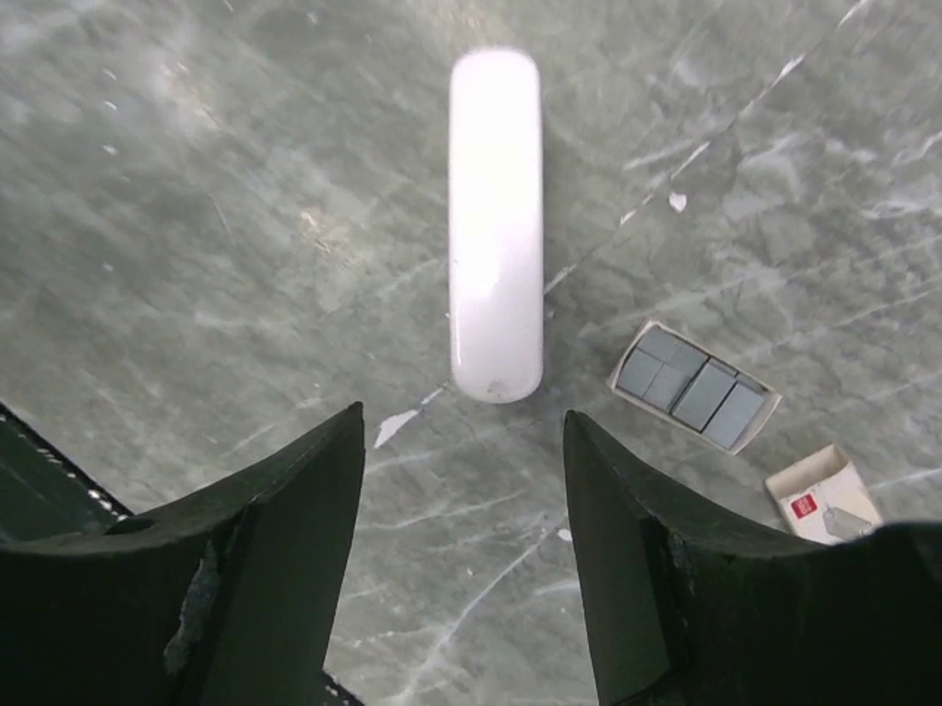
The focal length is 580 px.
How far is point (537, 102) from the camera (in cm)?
16.8
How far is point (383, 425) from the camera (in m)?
0.238
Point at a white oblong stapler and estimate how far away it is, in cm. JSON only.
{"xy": [496, 221], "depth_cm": 16.6}
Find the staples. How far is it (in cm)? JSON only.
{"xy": [695, 386], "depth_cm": 21.7}
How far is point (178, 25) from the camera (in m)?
0.200
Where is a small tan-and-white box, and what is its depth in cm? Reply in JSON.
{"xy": [824, 493], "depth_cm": 22.0}
